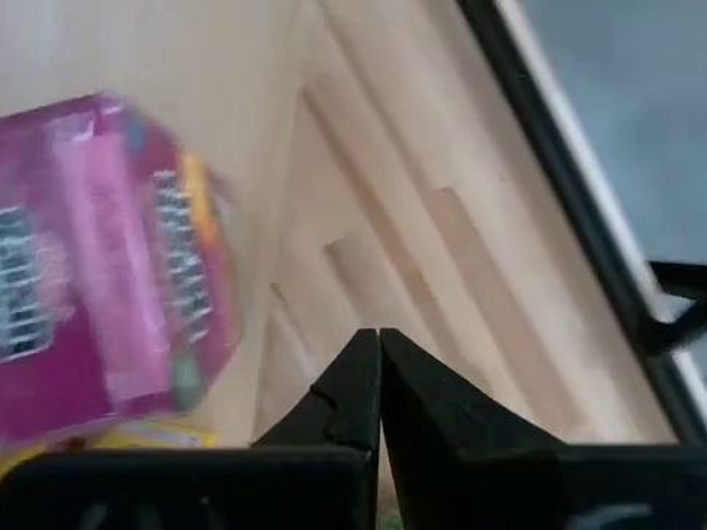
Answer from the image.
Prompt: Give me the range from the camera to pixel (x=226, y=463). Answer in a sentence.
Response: The range from the camera to pixel (x=226, y=463) is 3.4 cm.

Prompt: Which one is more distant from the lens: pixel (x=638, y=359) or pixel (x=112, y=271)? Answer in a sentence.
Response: Measured from the camera, the farther of pixel (x=638, y=359) and pixel (x=112, y=271) is pixel (x=638, y=359).

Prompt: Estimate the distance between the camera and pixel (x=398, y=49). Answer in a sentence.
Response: The estimated depth of pixel (x=398, y=49) from the camera is 36.8 cm.

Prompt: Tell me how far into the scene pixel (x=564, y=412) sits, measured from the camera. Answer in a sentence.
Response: The camera depth at pixel (x=564, y=412) is 39.6 cm.

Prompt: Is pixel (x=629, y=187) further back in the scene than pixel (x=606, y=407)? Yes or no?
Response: yes

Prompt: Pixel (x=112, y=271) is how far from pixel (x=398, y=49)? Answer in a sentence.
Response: Pixel (x=398, y=49) and pixel (x=112, y=271) are 32.9 cm apart.

